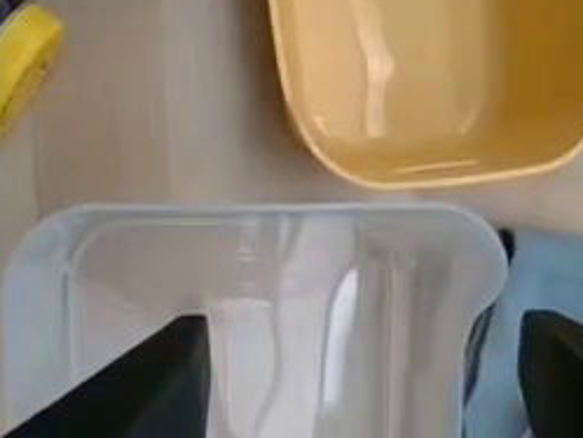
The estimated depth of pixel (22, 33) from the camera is 9 in.
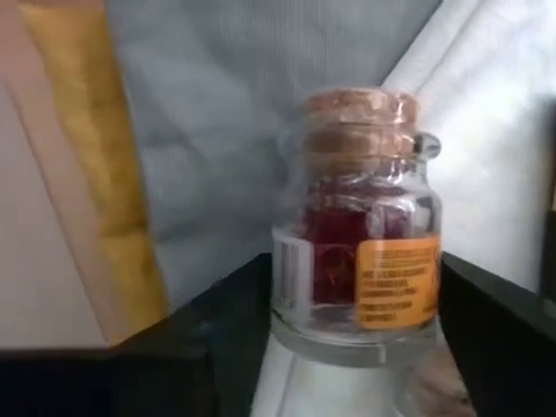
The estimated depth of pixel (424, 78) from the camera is 4 in.
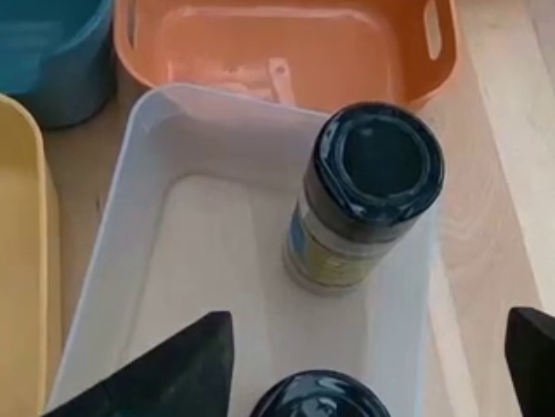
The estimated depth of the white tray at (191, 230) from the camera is 11 in.
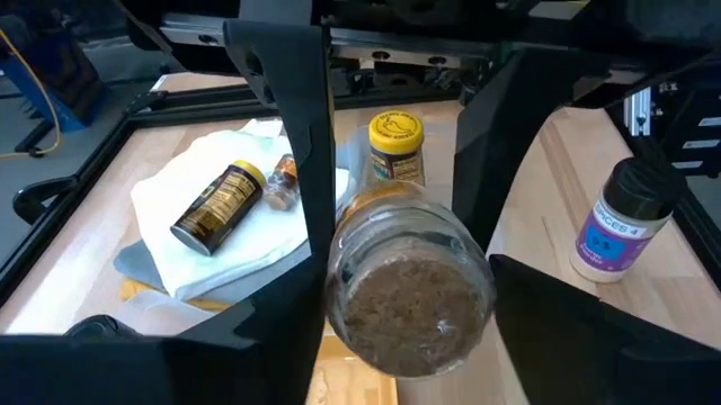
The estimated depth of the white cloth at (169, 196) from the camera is 18 in.
